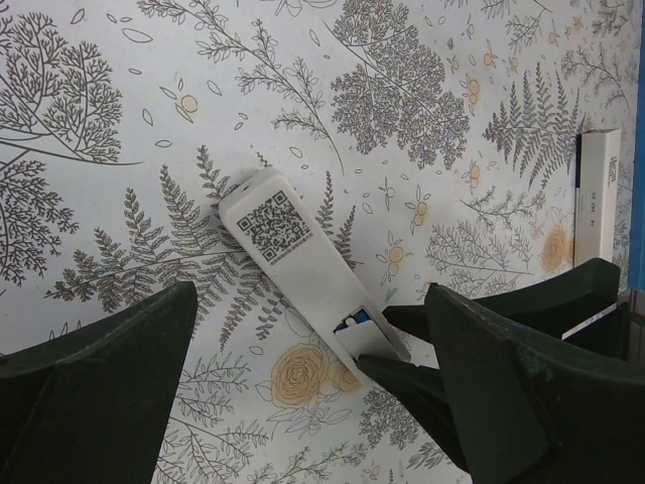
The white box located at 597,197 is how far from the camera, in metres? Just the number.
0.368
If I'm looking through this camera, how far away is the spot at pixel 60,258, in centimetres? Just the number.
15.9
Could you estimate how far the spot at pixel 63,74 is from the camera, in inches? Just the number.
5.9
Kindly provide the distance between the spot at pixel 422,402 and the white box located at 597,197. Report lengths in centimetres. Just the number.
29.2
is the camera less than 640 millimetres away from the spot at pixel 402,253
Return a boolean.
True
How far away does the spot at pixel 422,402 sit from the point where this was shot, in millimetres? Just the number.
210
